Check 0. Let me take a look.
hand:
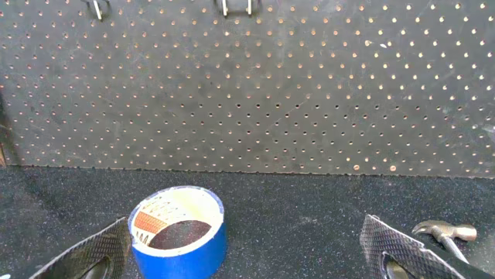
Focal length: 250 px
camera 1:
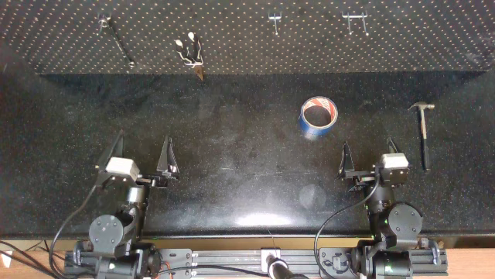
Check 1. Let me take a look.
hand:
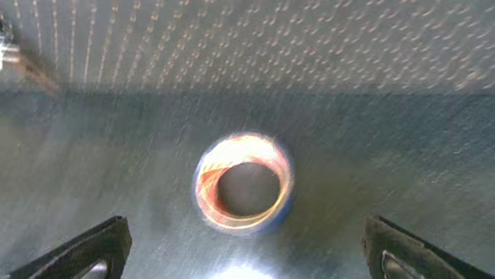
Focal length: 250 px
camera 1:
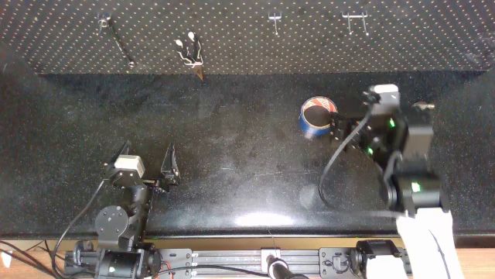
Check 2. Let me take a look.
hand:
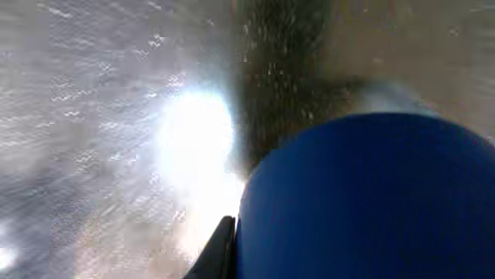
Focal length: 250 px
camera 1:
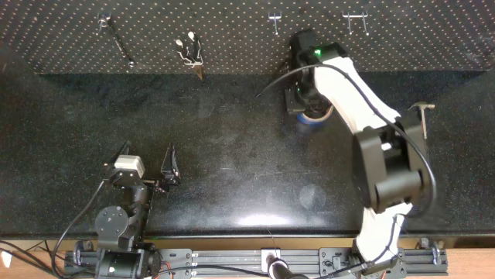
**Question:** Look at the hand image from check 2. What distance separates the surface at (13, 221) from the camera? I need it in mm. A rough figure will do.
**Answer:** 154

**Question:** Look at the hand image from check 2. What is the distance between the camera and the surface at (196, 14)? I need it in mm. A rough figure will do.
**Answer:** 93

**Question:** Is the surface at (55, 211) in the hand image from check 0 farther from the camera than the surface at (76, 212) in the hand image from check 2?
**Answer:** Yep

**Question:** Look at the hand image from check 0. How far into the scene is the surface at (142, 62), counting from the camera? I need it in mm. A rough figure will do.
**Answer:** 327

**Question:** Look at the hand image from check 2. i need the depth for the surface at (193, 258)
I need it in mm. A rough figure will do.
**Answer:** 144

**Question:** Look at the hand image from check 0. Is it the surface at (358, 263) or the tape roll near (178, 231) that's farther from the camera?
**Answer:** tape roll near (178, 231)

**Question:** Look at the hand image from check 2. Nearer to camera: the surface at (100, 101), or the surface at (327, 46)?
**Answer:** surface at (327, 46)

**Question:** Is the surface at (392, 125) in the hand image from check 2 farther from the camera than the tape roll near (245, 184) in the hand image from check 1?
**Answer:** Nope

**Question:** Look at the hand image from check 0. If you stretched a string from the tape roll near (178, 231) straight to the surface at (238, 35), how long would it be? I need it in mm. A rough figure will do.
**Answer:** 241

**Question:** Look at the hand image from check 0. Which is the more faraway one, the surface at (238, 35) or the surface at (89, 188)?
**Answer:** surface at (89, 188)

